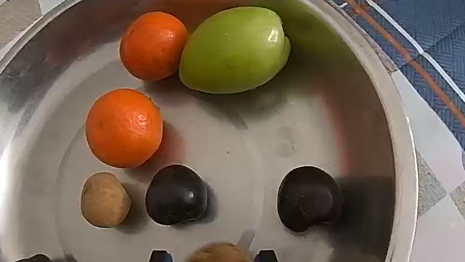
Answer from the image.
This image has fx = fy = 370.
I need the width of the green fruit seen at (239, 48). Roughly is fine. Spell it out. five centimetres
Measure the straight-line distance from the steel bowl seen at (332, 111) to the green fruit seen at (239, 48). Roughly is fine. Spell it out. five centimetres
